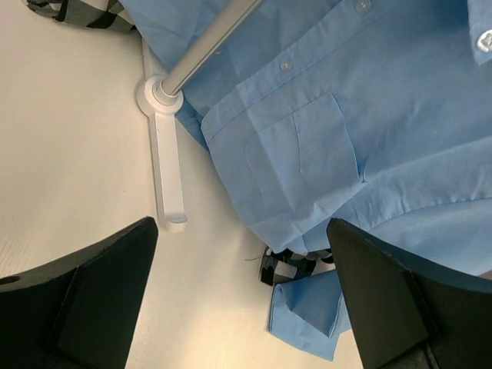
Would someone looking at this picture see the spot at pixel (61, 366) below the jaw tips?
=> Yes.
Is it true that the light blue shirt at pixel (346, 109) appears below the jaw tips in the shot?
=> No.
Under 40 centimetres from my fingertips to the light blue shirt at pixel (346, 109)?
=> Yes.
